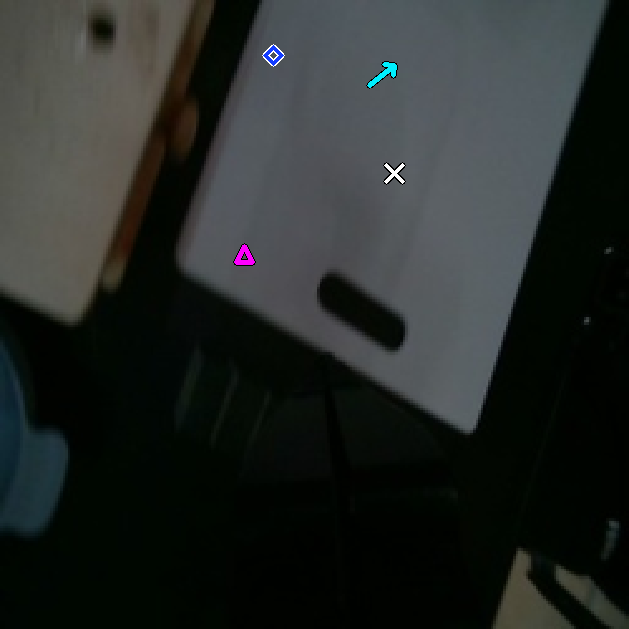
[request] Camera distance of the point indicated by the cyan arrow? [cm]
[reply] About 28.5 centimeters
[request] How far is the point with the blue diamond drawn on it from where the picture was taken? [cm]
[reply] About 25.4 centimeters
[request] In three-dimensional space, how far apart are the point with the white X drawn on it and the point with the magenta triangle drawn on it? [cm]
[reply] About 12.2 centimeters
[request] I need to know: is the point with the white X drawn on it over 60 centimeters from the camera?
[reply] No
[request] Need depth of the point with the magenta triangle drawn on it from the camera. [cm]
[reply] About 25.5 centimeters
